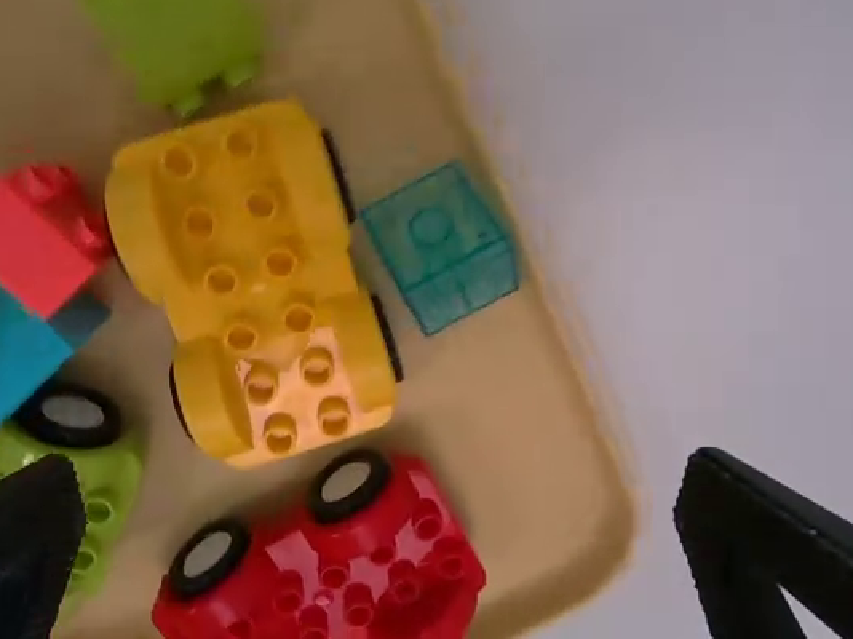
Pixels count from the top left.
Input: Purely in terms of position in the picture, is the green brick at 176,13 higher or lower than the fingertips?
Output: higher
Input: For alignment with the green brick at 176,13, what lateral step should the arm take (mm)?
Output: 51 mm to the left
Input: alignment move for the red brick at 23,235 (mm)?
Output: 85 mm to the left; 13 mm up
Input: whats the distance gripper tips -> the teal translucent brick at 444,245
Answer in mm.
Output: 98 mm
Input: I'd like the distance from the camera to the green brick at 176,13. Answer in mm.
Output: 154 mm
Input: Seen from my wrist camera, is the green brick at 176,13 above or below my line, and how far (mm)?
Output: 60 mm up
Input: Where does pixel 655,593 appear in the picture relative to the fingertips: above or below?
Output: below
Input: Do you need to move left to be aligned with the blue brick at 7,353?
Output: yes
